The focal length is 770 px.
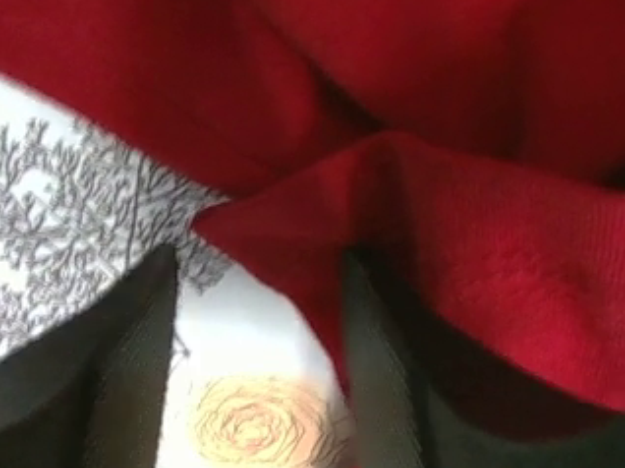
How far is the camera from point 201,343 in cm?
16.6

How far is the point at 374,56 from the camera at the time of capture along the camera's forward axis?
0.108 m

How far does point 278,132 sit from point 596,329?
0.056 meters

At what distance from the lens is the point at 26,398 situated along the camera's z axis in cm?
7.7

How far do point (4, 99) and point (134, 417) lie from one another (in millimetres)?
63

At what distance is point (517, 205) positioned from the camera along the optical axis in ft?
0.328

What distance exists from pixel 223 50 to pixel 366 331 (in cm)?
4.9

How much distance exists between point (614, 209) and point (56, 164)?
9.5cm

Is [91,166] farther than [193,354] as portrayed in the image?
No

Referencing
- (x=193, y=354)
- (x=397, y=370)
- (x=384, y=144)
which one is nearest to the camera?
(x=397, y=370)

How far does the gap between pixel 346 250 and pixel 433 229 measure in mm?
29

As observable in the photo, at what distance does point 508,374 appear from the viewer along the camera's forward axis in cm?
8.9

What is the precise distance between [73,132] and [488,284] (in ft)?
0.249

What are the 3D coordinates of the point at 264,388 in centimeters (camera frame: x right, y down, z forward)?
(-1.1, 3.4, 17.5)

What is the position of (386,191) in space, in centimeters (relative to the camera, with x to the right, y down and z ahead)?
(1.1, -0.7, 12.0)

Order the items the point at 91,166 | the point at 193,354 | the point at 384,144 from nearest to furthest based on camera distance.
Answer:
the point at 384,144 → the point at 91,166 → the point at 193,354

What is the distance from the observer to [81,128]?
0.442ft

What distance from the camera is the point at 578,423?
7.2 centimetres

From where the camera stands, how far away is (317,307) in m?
0.151

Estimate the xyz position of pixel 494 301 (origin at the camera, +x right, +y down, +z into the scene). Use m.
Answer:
(0.025, 0.009, 0.110)

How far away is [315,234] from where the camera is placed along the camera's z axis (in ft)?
0.442

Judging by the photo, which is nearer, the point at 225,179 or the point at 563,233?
the point at 563,233

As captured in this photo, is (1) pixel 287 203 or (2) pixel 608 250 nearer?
(2) pixel 608 250
